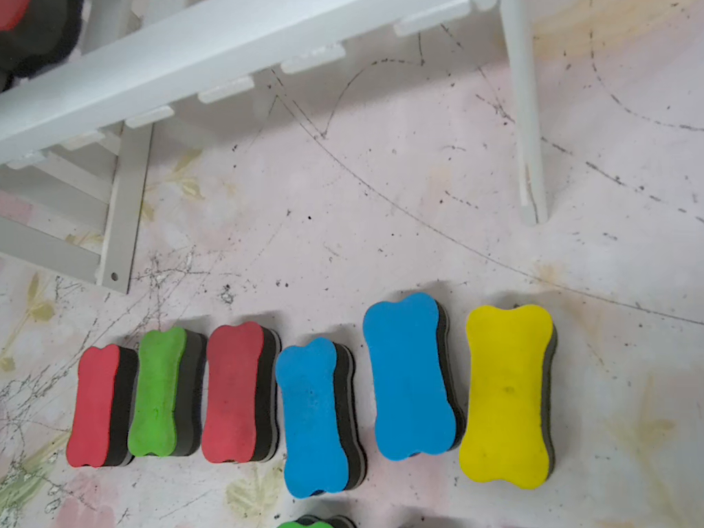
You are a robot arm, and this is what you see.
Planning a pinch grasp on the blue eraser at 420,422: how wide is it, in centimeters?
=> 3.6
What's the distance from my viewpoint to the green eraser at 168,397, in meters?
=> 0.268
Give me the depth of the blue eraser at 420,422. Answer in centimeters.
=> 20.8
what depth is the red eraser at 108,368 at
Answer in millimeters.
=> 293
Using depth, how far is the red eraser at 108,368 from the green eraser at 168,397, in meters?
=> 0.057
